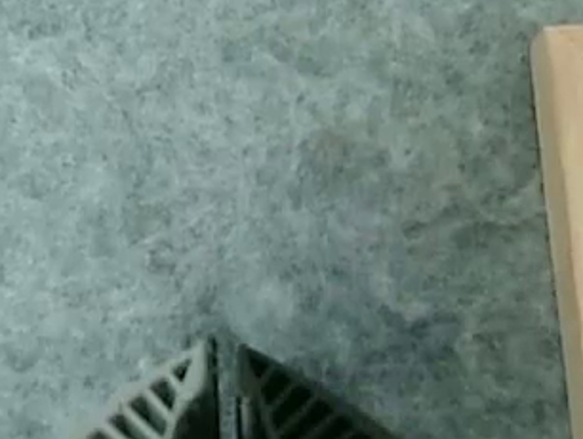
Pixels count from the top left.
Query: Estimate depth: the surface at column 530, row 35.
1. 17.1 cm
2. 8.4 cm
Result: 1
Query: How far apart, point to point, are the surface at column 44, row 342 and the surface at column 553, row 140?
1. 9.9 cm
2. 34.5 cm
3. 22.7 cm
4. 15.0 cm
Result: 1
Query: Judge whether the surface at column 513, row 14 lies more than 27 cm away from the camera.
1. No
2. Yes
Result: 1
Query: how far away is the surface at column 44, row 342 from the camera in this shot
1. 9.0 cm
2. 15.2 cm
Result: 2
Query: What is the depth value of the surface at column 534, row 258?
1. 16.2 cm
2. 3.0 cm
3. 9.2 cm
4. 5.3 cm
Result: 1
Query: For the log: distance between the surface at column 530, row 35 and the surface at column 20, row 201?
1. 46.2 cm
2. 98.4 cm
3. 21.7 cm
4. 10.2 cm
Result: 4
